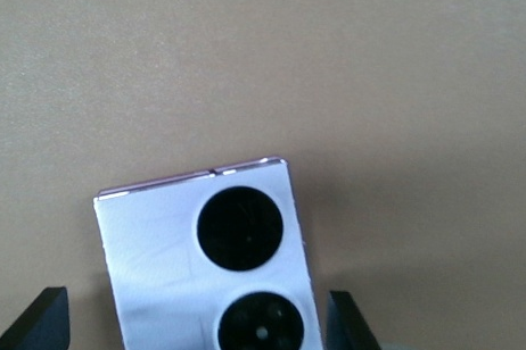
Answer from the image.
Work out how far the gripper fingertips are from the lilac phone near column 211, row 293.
~7 mm
